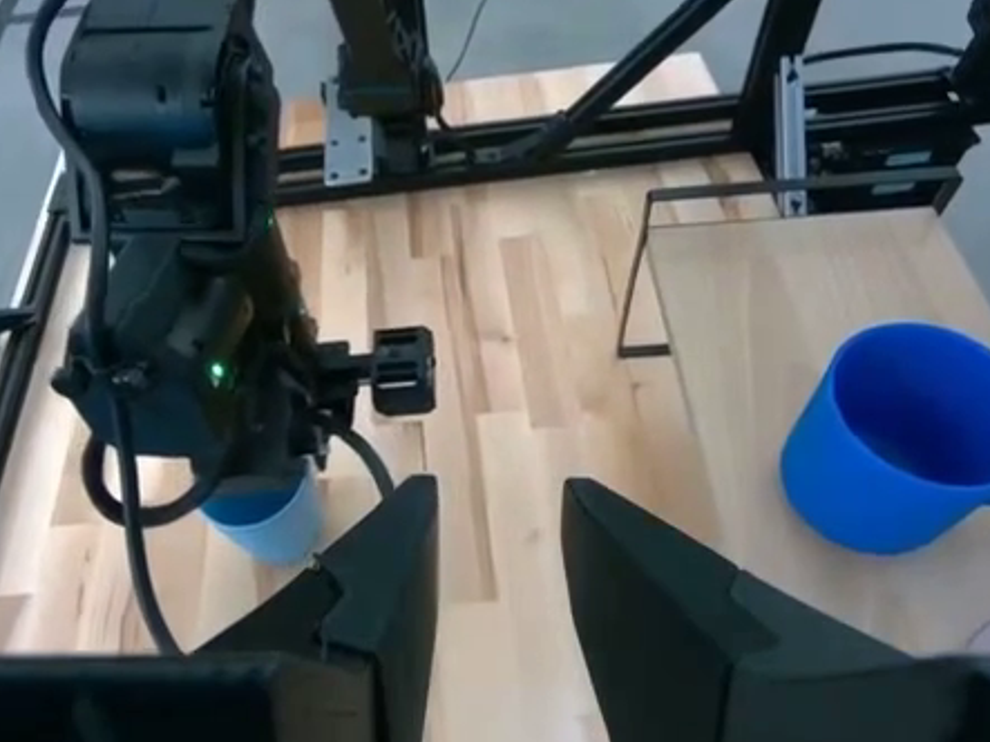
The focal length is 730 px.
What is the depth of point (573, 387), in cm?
61.6
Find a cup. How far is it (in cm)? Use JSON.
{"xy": [291, 515], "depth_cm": 48.5}
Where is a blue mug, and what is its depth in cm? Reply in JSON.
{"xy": [924, 436], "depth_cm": 36.7}
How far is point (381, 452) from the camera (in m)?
0.597
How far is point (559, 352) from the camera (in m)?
0.639
